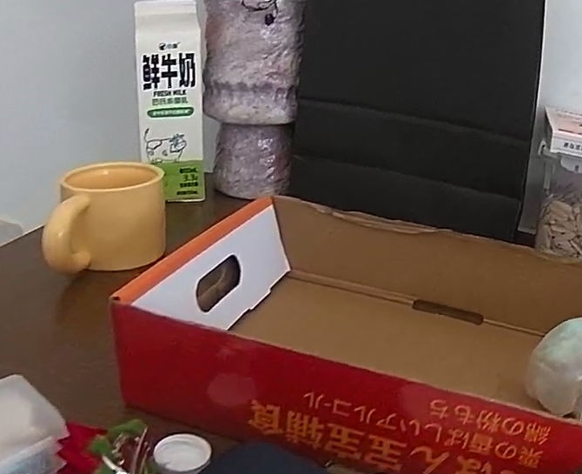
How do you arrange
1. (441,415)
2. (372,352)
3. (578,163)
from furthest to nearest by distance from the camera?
(578,163), (372,352), (441,415)

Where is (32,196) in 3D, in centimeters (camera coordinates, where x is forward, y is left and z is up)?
(106.4, 44.5, 8.1)

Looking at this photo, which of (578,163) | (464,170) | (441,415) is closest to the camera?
(441,415)

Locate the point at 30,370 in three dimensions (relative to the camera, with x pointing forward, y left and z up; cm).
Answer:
(40.4, 17.5, -8.7)

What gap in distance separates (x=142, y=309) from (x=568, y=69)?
57.3 centimetres

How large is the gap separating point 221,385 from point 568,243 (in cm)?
43.7

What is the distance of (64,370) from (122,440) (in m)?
0.132

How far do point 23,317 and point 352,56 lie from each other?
422mm

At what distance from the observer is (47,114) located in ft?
3.272

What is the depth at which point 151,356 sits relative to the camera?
347mm

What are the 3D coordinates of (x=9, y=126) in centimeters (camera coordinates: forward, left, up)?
(103.7, 47.8, 20.5)

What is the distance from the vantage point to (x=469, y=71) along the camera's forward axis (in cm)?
62.2

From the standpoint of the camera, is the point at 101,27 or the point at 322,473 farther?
the point at 101,27

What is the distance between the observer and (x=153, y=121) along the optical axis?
27.85 inches

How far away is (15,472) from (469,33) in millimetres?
558

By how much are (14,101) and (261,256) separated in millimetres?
712

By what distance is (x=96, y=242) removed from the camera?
0.544 metres

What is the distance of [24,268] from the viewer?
22.05 inches

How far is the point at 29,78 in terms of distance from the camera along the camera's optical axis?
992 mm

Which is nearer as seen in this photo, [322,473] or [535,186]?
[322,473]

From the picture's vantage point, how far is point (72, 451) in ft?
0.888

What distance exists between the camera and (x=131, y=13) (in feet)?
2.892
